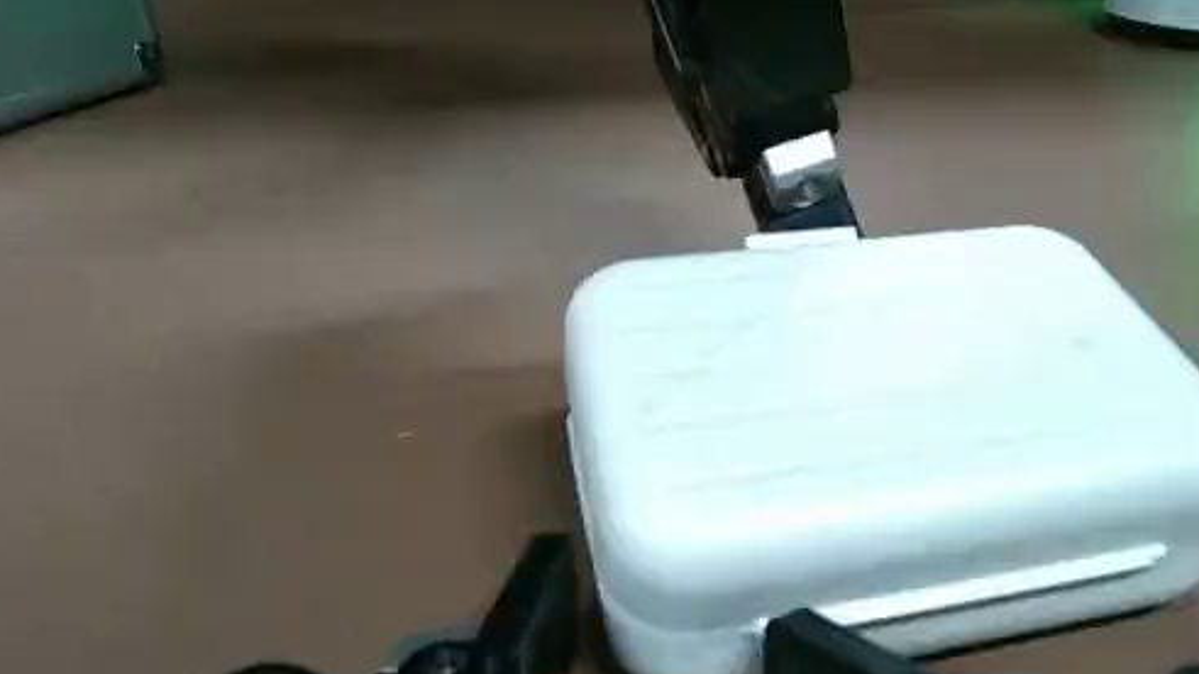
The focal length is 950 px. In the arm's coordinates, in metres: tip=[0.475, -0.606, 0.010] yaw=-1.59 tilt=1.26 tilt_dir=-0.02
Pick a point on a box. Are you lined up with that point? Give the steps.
Box: at (902, 440)
Going straight down, the gripper lands at: (684, 586)
Error right in the picture ~ 0.033 m
Error up in the picture ~ 0.001 m
Picture right, in the arm's axes = (cos(yaw), sin(yaw)) = (cos(-1.59), sin(-1.59)) = (-0.019, -1.000)
Picture up, in the arm's axes = (-sin(yaw), cos(yaw)) = (1.000, -0.019)
Move = error right * picture right + error up * picture up = 0.033 * (-0.019, -1.000) + 0.001 * (1.000, -0.019) = (0.000, -0.033) m
New position = tip + move = (0.475, -0.606) + (0.000, -0.033) = (0.475, -0.639) m
Length of the move = sqrt(0.000**2 + (-0.033)**2) = 0.033 m
Lined up (within 0.02 m)? 0.033 >= 0.02, so no
